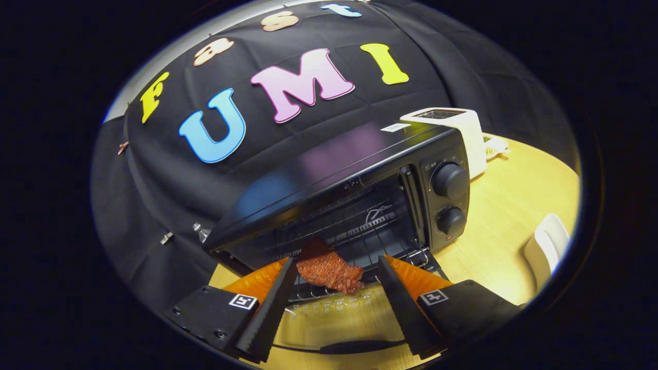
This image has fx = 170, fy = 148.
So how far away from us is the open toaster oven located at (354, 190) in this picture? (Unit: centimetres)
12.4 centimeters
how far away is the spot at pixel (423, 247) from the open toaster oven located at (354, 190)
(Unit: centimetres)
14.7 centimeters
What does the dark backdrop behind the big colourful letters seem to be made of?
It seems to be made of black fabric.
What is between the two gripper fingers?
a reddish-brown piece of food
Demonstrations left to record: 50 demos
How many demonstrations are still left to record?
50 demos
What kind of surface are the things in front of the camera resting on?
They are on a light yellowish tabletop that looks like wood.
